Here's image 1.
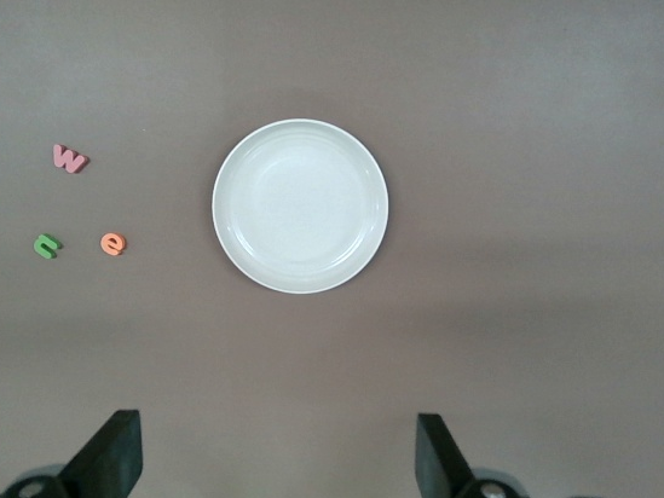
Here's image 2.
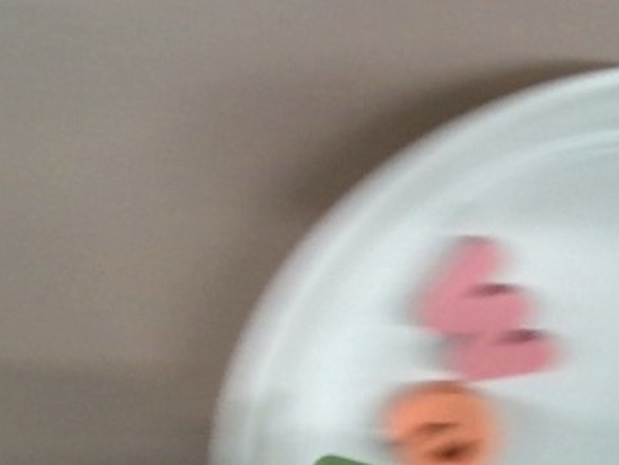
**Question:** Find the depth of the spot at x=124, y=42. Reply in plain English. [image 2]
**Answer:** Depth: 18.6 centimeters.

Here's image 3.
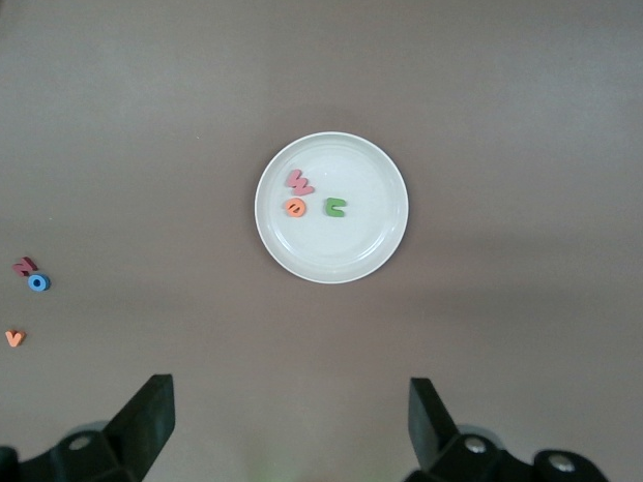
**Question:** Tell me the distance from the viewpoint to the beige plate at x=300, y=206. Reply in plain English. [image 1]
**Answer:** Around 54.6 centimeters.

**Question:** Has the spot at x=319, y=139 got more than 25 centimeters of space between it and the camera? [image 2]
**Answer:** No.

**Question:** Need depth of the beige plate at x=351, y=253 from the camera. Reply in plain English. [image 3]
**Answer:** It's about 55.0 centimeters away.

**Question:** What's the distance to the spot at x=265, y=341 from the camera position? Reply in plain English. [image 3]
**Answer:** Looks like 59.0 centimeters.

